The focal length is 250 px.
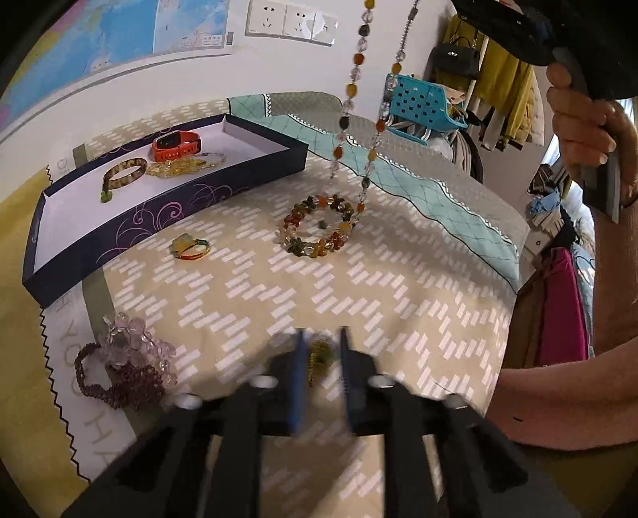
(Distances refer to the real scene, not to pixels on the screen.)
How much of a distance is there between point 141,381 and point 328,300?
119mm

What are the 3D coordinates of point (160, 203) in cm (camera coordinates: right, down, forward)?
(-12.0, -5.4, 15.0)

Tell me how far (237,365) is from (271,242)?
3.68 inches

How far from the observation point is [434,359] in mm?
132

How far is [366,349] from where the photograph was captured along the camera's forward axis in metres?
0.132

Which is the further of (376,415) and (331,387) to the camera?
(331,387)

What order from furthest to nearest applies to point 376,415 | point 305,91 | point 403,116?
1. point 403,116
2. point 305,91
3. point 376,415

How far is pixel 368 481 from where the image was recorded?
0.082 metres

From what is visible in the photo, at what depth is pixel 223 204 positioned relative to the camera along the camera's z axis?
0.197 metres

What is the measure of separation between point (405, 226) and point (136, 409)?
0.808ft

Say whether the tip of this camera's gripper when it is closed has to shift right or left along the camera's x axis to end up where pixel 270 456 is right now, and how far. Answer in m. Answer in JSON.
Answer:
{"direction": "left", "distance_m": 0.022}

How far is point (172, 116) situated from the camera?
0.940 ft

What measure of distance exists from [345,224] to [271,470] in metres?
0.171

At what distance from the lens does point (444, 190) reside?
0.284 metres

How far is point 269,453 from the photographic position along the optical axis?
87 mm

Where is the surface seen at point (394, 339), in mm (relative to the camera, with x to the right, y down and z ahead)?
(44, 38, 137)

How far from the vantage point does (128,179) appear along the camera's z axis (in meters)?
0.194

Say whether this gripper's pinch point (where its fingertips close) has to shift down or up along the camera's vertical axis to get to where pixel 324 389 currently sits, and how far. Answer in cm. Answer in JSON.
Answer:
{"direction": "down", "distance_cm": 2.2}

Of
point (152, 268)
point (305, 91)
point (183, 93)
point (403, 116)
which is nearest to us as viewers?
point (152, 268)

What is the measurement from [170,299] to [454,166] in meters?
0.477

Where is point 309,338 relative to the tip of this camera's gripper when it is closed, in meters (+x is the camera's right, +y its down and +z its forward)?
(-0.005, 0.000, 0.001)

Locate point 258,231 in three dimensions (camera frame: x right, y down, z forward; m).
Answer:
(-0.046, -0.034, 0.181)

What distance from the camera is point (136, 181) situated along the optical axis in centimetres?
20.0

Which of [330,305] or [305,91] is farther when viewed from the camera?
[305,91]

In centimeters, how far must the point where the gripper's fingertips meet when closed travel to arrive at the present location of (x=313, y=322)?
1.2

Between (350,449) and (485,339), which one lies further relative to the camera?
(485,339)

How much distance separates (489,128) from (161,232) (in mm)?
1229
